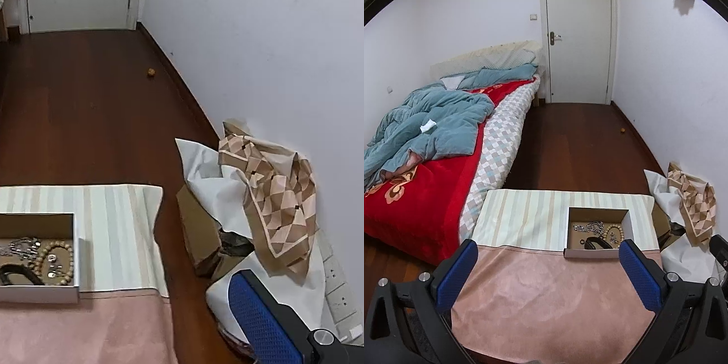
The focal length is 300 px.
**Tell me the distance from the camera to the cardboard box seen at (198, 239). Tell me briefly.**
Close to 36.1 in.

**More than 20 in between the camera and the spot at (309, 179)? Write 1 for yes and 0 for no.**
1

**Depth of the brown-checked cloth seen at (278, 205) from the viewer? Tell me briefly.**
Close to 32.8 in.

